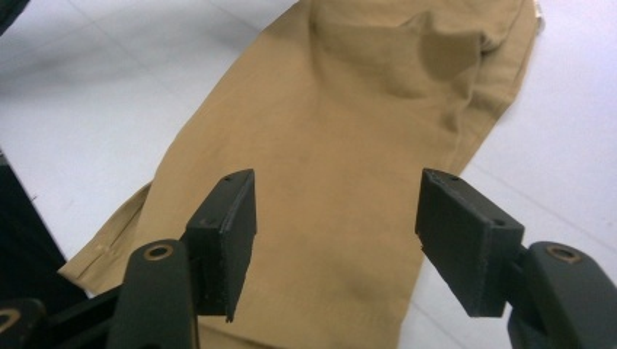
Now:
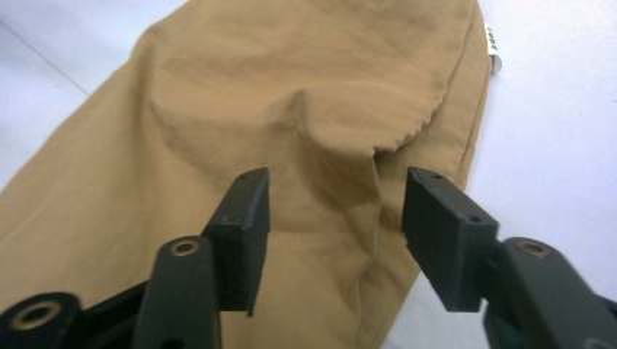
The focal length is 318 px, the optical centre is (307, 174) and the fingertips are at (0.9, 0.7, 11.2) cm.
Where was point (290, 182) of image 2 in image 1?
[413, 66]
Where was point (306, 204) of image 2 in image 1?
[422, 79]
